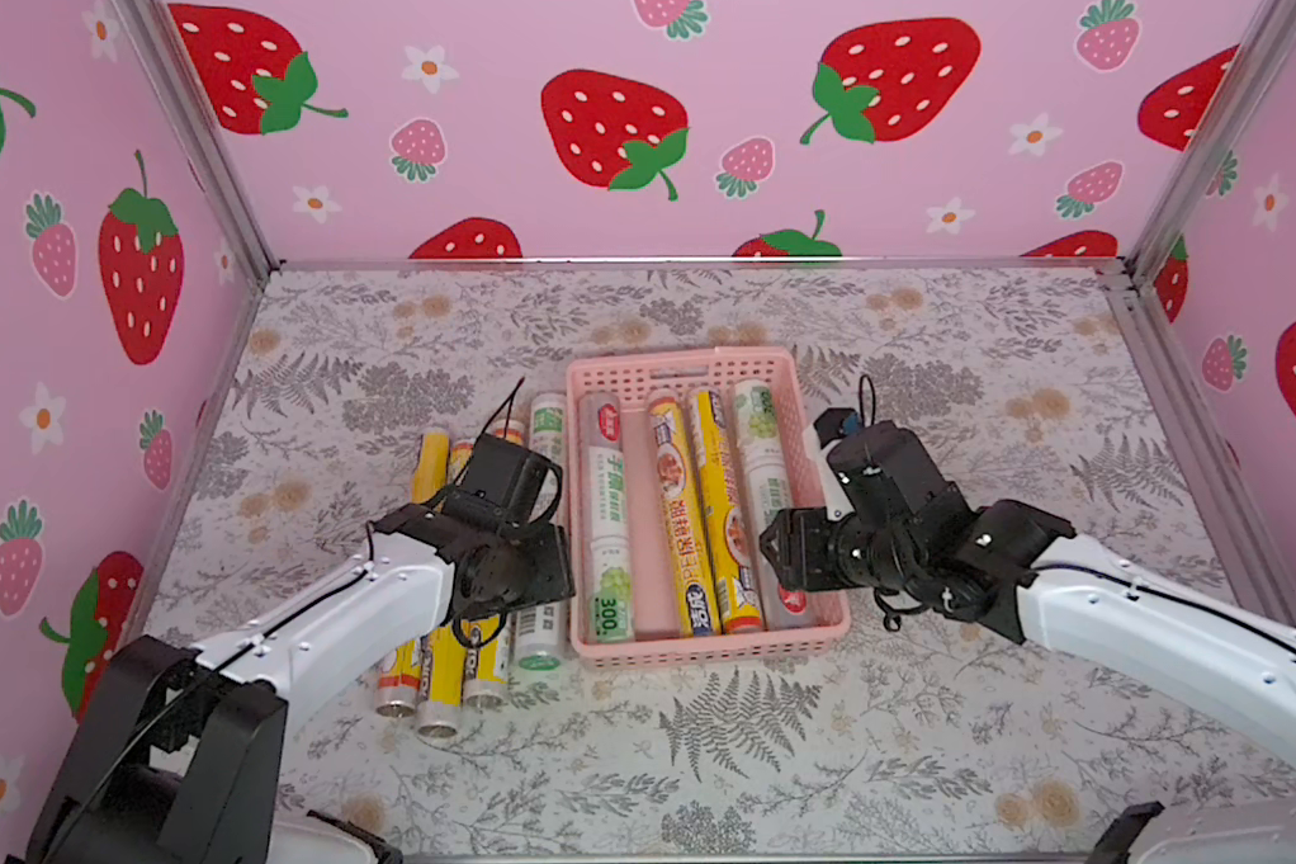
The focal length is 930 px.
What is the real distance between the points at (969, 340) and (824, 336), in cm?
18.2
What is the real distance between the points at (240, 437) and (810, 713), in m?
0.699
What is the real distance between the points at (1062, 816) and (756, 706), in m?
0.278
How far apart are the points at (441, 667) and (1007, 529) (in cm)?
52.4
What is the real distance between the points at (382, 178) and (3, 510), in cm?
55.6
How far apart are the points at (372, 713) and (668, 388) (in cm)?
45.7
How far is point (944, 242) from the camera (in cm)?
125.9
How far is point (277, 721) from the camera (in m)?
0.440
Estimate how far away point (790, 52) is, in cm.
104.1
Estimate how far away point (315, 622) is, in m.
0.520
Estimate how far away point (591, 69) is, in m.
1.063
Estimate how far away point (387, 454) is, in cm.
105.3
